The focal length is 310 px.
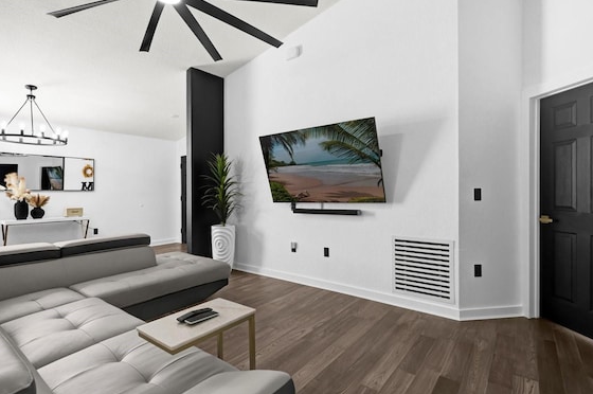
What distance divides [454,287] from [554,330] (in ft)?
2.59

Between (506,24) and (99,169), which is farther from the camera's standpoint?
(99,169)

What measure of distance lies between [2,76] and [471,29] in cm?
551

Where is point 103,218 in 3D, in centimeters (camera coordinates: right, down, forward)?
(-401, 45, 638)

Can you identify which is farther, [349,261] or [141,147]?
[141,147]

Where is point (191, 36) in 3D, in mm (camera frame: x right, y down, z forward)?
(-1263, -1927, 3624)

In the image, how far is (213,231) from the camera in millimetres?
4440

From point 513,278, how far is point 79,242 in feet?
13.2

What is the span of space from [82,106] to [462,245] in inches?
233

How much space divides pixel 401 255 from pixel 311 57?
2623mm

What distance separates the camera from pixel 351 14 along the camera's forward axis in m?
3.48

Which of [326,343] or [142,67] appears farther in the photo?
[142,67]

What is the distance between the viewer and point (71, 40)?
3.37m

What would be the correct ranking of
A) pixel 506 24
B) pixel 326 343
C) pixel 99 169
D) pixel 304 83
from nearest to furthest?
pixel 326 343 < pixel 506 24 < pixel 304 83 < pixel 99 169

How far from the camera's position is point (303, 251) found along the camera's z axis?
3.98 meters

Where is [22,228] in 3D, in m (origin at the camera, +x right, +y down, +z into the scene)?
(-4.85, 0.55, 5.45)

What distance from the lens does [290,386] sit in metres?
1.08

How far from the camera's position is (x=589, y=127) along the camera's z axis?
2433 mm

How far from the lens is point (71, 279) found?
2.57 m

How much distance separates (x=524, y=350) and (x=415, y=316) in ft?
2.80

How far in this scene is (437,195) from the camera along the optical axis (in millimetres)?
2954

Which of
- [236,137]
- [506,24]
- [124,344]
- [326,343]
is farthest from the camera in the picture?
[236,137]

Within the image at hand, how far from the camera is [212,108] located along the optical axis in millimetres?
4699
